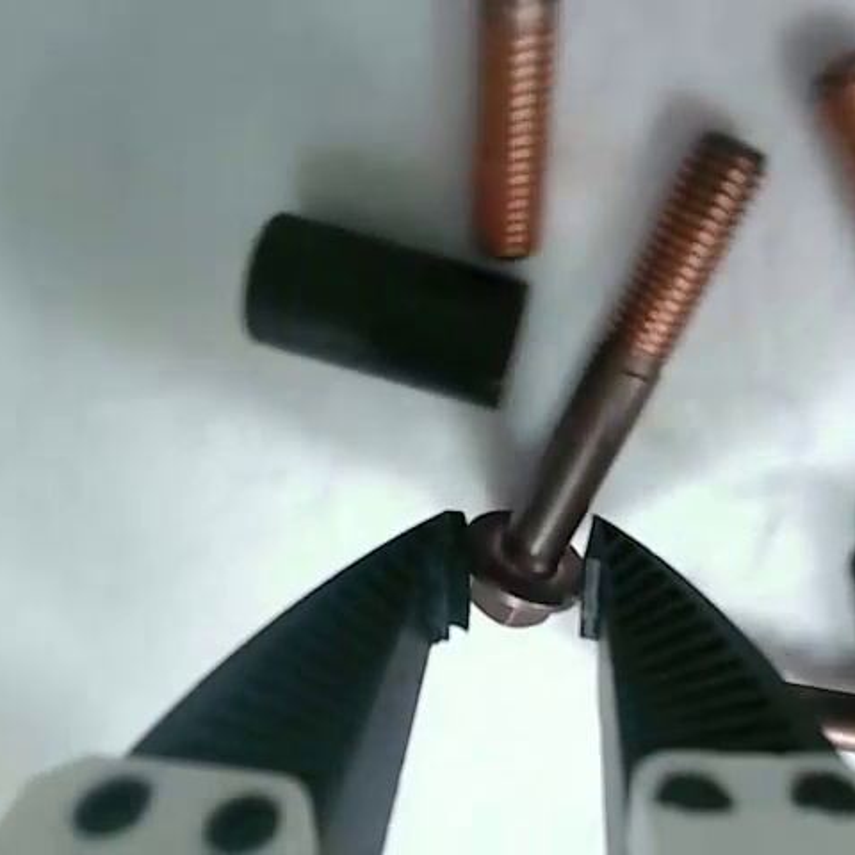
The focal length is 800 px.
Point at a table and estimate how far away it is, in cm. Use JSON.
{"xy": [93, 537], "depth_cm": 16.2}
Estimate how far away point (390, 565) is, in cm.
12.0
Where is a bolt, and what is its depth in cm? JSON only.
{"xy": [617, 382], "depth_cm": 11.9}
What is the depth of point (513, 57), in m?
0.10
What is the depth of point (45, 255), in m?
0.13
